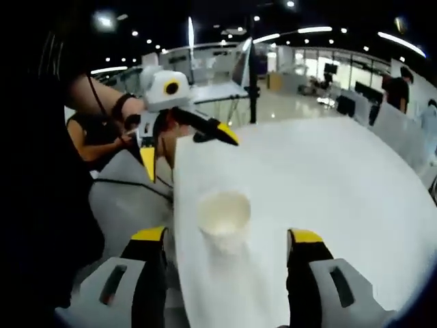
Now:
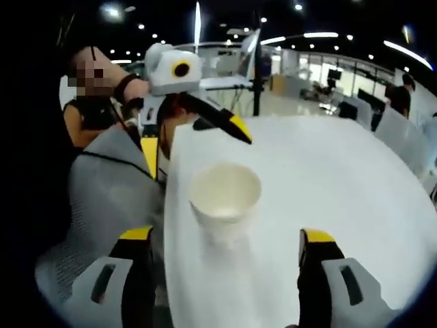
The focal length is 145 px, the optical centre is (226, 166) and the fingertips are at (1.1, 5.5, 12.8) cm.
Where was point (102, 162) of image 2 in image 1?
[114, 185]
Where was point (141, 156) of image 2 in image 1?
[144, 169]
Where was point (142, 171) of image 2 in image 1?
[150, 189]
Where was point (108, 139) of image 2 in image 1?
[118, 166]
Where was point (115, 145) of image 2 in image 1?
[124, 170]
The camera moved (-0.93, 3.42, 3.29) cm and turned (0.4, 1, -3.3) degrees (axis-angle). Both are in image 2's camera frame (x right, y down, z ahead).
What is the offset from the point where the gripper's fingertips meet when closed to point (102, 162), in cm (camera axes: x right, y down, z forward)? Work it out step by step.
In image 1: (114, 185)
Lens distortion: too large to triangulate
Depth by eye ≈ 17.8 cm
Right of the camera ≈ -20.9 cm
Down from the camera ≈ -0.7 cm
Offset = (right, down, depth) − fingertips = (-20.9, -0.7, 17.8) − (1.1, 5.5, 12.8) = (-22.0, -6.2, 5.0) cm
Between the fingers? no
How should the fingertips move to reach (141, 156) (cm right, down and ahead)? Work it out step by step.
In image 1: (144, 169)
Lens distortion: too large to triangulate
Depth by eye ≈ 27.1 cm
Right of the camera ≈ -17.9 cm
Down from the camera ≈ -2.2 cm
Offset = (right, down, depth) − fingertips = (-17.9, -2.2, 27.1) − (1.1, 5.5, 12.8) = (-19.0, -7.7, 14.3) cm
Between the fingers? no
